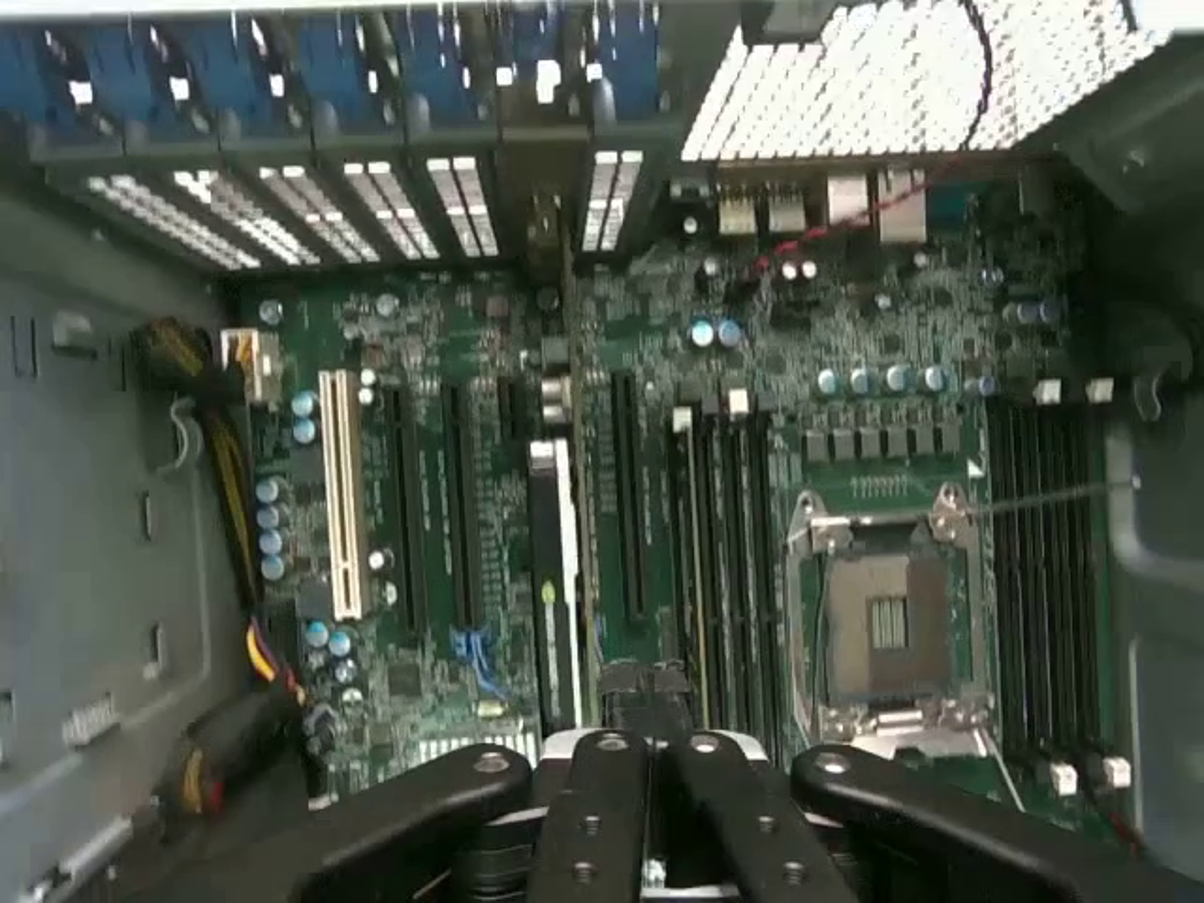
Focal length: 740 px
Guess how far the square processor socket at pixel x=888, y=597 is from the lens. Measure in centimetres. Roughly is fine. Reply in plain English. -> The camera sees the square processor socket at pixel x=888, y=597 at a depth of 28 centimetres.
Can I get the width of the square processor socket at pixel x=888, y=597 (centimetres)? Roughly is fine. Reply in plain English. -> In reality, the square processor socket at pixel x=888, y=597 is 5 centimetres wide.
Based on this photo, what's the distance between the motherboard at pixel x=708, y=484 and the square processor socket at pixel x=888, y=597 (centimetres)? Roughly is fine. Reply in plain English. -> The distance from the motherboard at pixel x=708, y=484 to the square processor socket at pixel x=888, y=597 is 8 centimetres.
